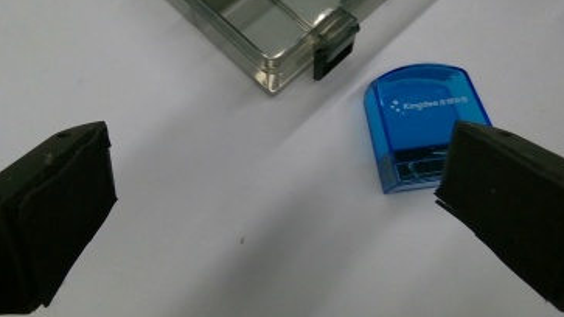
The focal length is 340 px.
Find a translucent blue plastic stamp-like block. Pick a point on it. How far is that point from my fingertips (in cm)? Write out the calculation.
Where the fingertips would meet: at (283, 151), depth ~ 11.2 cm
Translucent blue plastic stamp-like block: at (421, 97), depth ~ 16.0 cm
Forward = object depth - fingertip depth = 16.0 - 11.2 = 4.8 cm
Right of the fingertips ~ 7.0 cm
Down from the fingertips ~ -2.3 cm
Distance = sqrt(forward**2 + right**2 + down**2) = sqrt(4.8**2 + 7.0**2 + (-2.3)**2) = 8.8 cm
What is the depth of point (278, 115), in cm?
18.1
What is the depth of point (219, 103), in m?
0.185
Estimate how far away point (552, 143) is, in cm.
16.9
